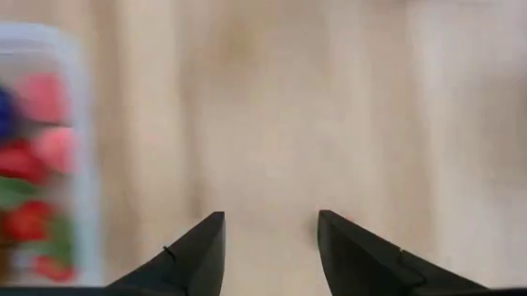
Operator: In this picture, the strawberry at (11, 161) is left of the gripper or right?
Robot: left
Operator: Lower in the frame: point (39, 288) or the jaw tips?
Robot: point (39, 288)
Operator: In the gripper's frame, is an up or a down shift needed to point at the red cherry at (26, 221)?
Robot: down
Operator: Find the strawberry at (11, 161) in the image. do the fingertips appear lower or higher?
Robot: lower
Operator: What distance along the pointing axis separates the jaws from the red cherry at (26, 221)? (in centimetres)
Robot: 7.2 centimetres
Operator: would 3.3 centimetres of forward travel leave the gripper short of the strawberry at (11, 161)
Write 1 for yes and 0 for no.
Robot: 1
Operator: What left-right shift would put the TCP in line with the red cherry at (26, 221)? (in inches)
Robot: left 5.7 inches
